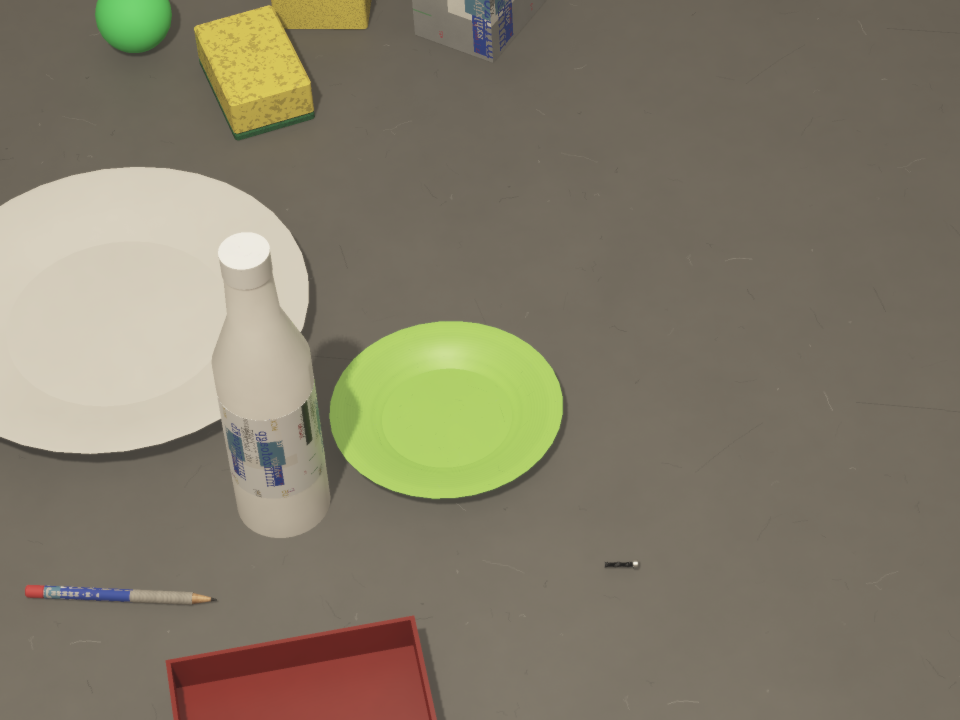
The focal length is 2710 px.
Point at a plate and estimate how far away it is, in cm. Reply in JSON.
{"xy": [446, 409], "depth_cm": 177.9}
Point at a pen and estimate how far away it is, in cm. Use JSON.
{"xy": [115, 595], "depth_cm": 168.6}
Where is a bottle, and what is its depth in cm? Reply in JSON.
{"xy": [267, 399], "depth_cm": 162.0}
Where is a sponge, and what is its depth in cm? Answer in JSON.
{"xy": [254, 72], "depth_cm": 195.9}
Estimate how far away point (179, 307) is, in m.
1.85
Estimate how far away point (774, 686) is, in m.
1.63
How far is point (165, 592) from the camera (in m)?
1.69
